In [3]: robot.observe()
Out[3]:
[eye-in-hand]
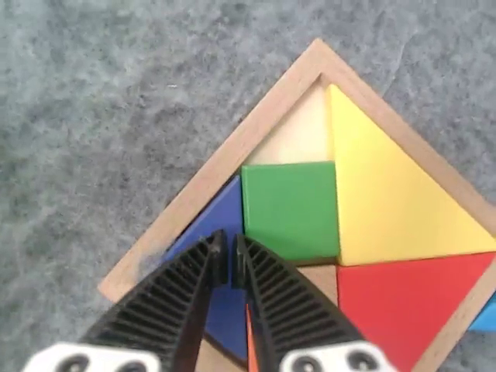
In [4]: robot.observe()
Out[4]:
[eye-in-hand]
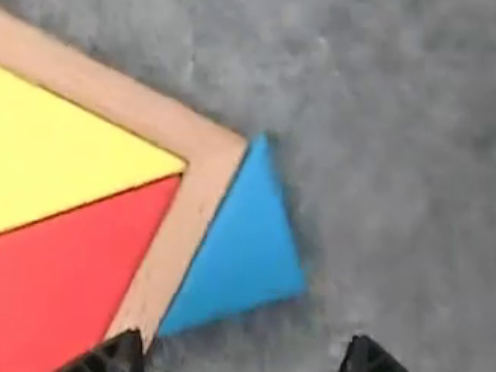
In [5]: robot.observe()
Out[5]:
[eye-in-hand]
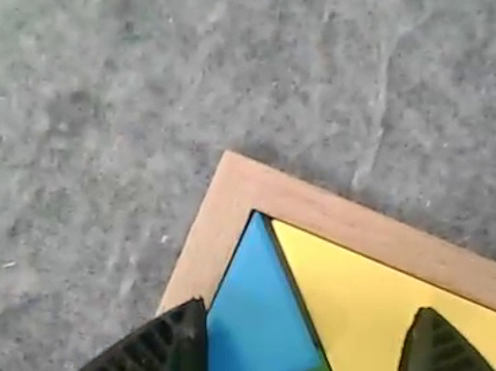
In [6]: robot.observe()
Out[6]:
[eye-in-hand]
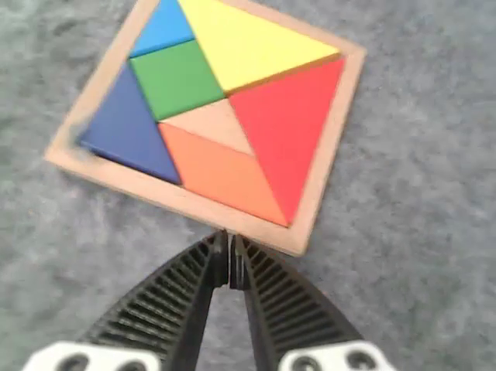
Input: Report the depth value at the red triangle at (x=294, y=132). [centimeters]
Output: 17 cm
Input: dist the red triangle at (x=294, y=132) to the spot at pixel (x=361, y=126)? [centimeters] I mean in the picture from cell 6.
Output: 4 cm
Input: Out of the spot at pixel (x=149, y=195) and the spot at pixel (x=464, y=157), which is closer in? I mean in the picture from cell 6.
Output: The spot at pixel (x=149, y=195)
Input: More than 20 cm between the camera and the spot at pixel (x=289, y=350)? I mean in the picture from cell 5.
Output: No
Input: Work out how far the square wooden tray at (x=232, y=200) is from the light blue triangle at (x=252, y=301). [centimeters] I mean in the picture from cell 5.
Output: 2 cm
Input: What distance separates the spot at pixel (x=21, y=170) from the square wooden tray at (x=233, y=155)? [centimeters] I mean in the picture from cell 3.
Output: 8 cm
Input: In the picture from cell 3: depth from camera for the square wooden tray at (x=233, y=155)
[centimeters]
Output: 14 cm
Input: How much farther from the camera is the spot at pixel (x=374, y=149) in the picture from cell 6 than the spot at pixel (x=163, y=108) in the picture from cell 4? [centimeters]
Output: 4 cm
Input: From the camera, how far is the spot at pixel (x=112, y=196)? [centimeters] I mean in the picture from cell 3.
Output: 14 cm
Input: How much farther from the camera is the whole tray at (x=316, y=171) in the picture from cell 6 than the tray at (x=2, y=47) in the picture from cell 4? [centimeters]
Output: 3 cm
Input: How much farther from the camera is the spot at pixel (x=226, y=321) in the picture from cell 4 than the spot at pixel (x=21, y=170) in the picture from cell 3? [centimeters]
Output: 3 cm
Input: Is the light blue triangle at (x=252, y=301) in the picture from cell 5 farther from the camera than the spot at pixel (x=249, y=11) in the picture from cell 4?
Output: No
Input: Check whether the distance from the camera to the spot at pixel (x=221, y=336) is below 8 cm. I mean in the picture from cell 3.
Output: No
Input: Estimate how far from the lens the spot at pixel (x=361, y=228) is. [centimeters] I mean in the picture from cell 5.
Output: 14 cm
